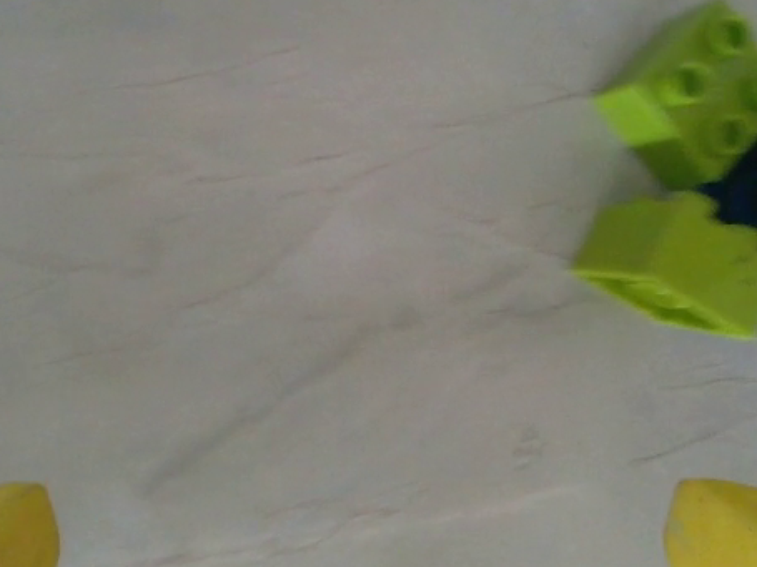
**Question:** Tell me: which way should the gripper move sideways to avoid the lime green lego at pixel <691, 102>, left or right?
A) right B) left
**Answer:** B

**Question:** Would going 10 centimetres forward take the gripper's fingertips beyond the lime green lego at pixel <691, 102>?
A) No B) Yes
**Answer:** B

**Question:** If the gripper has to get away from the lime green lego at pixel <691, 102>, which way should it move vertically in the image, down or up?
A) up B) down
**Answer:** B

